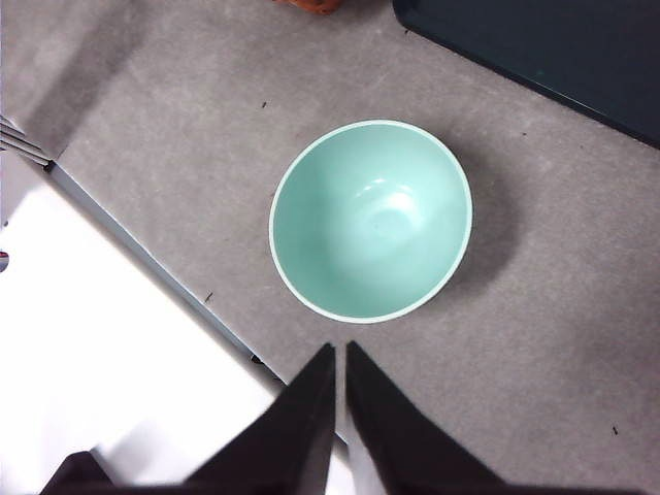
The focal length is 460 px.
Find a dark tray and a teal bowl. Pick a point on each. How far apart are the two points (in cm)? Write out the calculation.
Dark tray: pixel (588, 54), depth ≈ 29.5 cm
Teal bowl: pixel (369, 226), depth ≈ 32.4 cm
Gap in the image plane ≈ 17.3 cm
Depth gap = 32.4 − 29.5 = 2.9 cm
Total distance = √(gap in the image plane² + depth gap²) = √(17.3² + 2.9²) = 17.5 cm
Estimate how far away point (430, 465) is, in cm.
7.0
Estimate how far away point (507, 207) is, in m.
0.296
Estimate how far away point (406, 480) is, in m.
0.067
